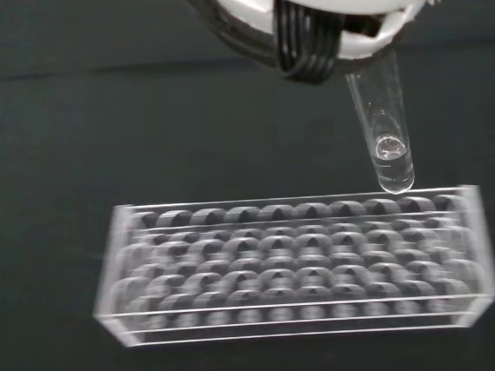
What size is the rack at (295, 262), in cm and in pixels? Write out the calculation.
Real size ≈ 31.7 cm
Edge pixels: (101, 278), (492, 254)
Apparent size = √((492 - 101)² + (278 - 254)²) = 392 px
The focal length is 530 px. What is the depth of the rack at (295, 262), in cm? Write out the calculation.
Depth = focal length · real size / apparent size = 530 · 31.7 / 392 = 42.9 cm
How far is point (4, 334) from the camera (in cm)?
41.7
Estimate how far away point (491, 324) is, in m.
0.400
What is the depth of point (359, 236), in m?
0.440
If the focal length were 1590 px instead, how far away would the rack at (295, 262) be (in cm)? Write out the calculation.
Depth = focal length · real size / apparent size = 1590 · 31.7 / 392 = 128.6 cm
